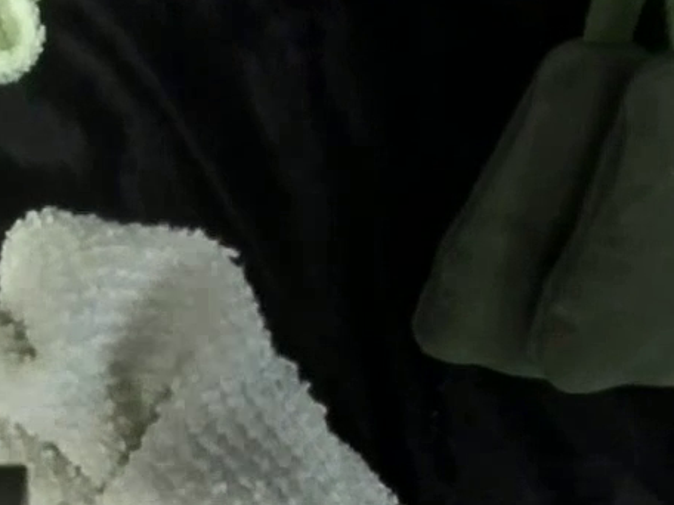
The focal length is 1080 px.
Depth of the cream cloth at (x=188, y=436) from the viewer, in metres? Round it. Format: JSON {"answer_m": 0.19}
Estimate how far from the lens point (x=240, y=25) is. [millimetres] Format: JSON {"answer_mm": 256}
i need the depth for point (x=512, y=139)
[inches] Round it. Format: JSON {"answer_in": 10}
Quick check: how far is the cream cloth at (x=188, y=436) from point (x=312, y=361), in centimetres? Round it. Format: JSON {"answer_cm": 8}
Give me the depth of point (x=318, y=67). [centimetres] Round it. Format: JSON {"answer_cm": 26}
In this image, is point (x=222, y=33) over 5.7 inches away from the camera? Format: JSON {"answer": true}
